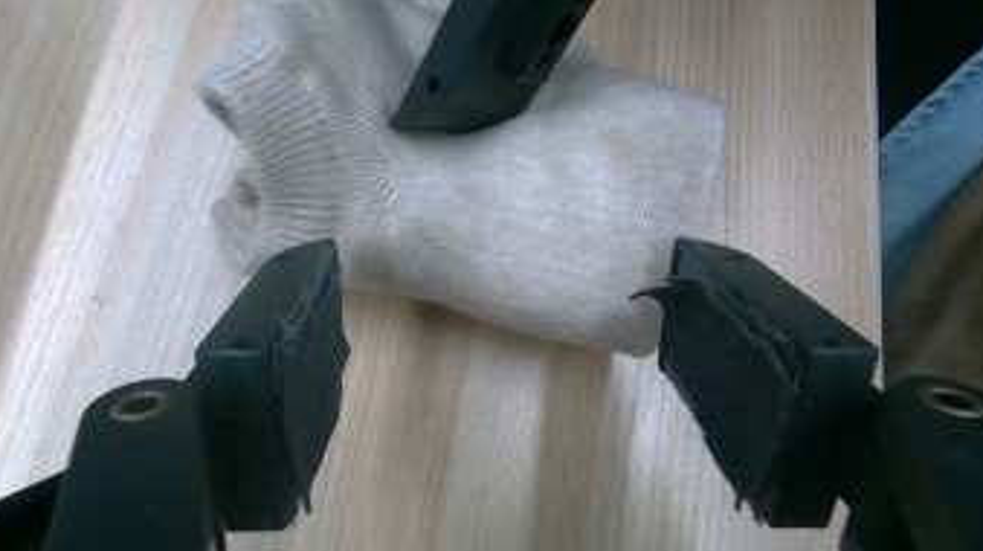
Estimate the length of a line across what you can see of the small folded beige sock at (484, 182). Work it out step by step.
Real span ≈ 7.4 cm
Edge pixels: (201, 82), (668, 248)
Span in pixels = sqrt((668 - 201)^2 + (248 - 82)^2) = 496 px
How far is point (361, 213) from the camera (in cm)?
10.4
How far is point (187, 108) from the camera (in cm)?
14.1
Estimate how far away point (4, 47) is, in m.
0.144
